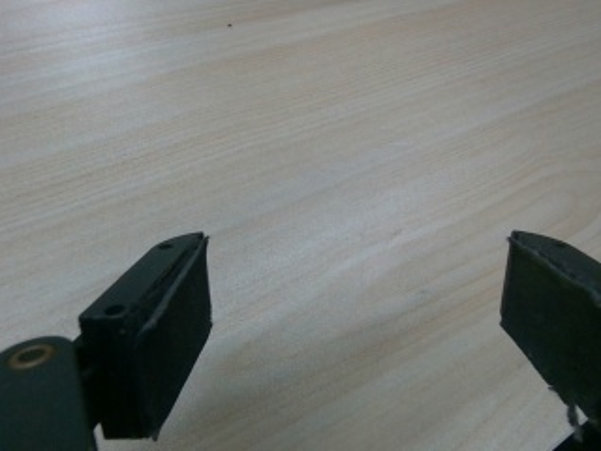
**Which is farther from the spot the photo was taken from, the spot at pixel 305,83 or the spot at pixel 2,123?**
The spot at pixel 305,83, it's more distant.

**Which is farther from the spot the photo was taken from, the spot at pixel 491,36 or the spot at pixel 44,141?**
The spot at pixel 491,36, it's more distant.

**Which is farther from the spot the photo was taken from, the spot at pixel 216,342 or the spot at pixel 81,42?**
The spot at pixel 81,42, it's more distant.

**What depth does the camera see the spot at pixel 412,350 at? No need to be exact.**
The spot at pixel 412,350 sits about 0.12 m away.

